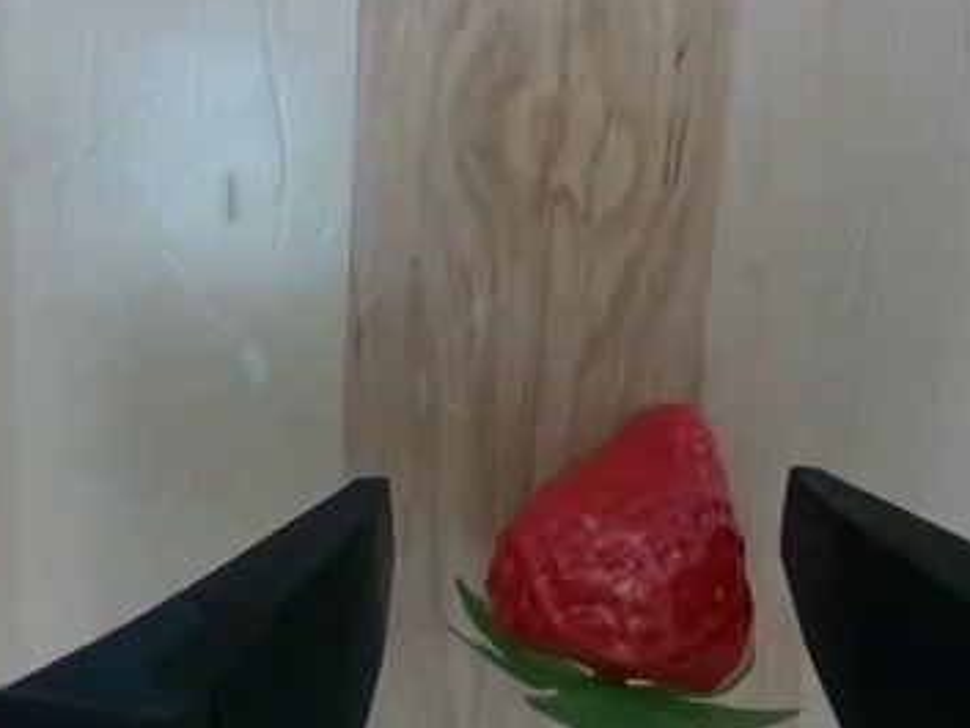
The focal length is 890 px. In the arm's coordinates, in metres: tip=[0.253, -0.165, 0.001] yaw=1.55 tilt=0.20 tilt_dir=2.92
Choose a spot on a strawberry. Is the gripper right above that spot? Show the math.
Strawberry: at (627, 553)
Spot straight below the gripper: (583, 514)
Offset right in the image ~ 0.002 m
Offset up in the image ~ 0.001 m
Image right, in the arm's axes = (cos(yaw), sin(yaw)) = (cos(1.55), sin(1.55)) = (0.021, 1.000)
Image up, in the arm's axes = (-sin(yaw), cos(yaw)) = (-1.000, 0.021)
Move = offset right * image right + offset up * image up = 0.002 * (0.021, 1.000) + 0.001 * (-1.000, 0.021) = (-0.001, 0.002) m
New position = tip + move = (0.253, -0.165) + (-0.001, 0.002) = (0.252, -0.163) m
Length of the move = sqrt((-0.001)**2 + 0.002**2) = 0.002 m
Lined up (within 0.02 m)? 0.002 < 0.02, so yes
